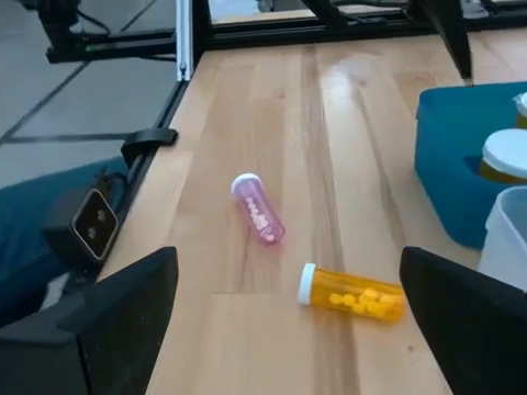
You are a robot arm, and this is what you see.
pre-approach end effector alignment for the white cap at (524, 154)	0.158 m right; 0.005 m up
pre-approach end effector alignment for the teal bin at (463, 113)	0.169 m right; 0.018 m up
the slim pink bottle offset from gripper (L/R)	0.017 m left
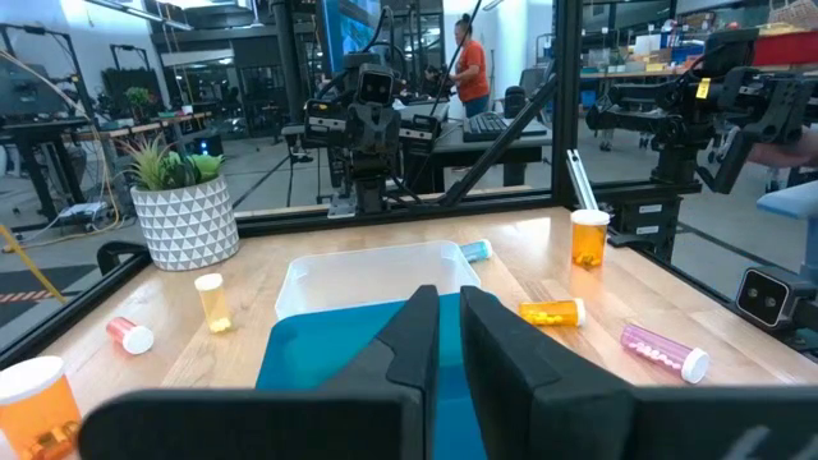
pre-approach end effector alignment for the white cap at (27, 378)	0.281 m left; 0.139 m down
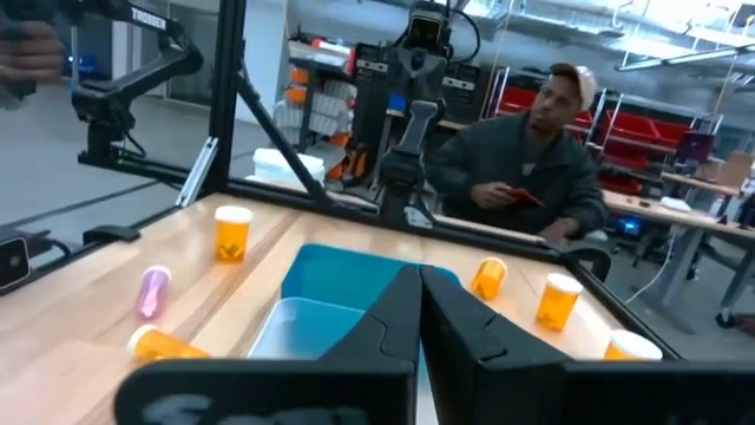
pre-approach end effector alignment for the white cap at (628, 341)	0.240 m right; 0.199 m down
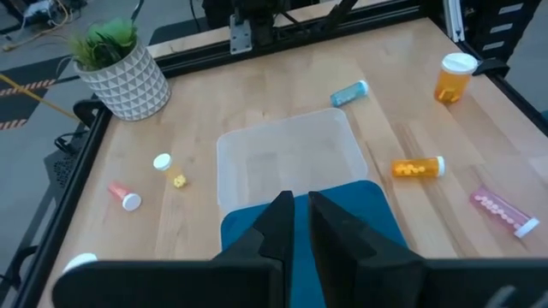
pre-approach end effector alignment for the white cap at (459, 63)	0.256 m right; 0.046 m up
